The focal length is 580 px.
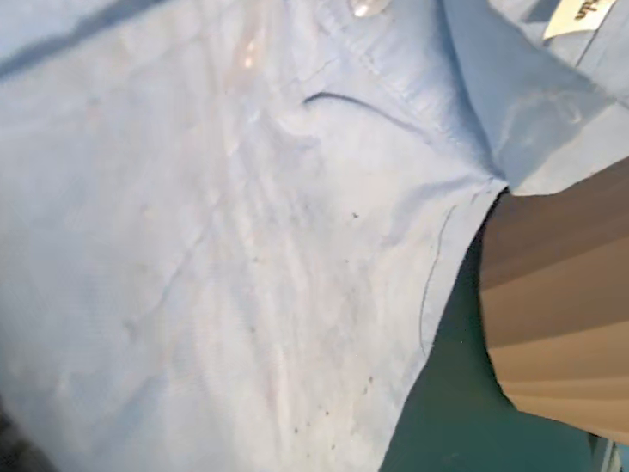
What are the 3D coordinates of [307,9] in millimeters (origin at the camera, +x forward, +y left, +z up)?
(116, 2, 45)

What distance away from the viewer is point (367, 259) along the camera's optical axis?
0.556 ft

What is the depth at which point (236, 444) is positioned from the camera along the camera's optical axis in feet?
0.318

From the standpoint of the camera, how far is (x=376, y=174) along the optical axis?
162mm

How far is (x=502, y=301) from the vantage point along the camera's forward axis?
15.60 inches

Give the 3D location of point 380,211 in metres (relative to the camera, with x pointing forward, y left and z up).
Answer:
(0.170, -0.018, 0.007)

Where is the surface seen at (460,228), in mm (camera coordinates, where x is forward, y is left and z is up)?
(211, -49, 4)

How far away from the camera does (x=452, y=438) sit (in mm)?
367

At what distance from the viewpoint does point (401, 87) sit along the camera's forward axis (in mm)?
149

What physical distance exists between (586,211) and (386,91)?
265 millimetres

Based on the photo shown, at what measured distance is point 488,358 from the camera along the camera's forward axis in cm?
41.0

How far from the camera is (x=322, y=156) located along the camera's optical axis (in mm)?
139

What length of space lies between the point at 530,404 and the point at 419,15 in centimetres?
33.8

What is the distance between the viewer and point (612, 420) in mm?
384

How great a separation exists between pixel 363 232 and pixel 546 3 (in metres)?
0.075

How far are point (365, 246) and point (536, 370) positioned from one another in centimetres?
26.9
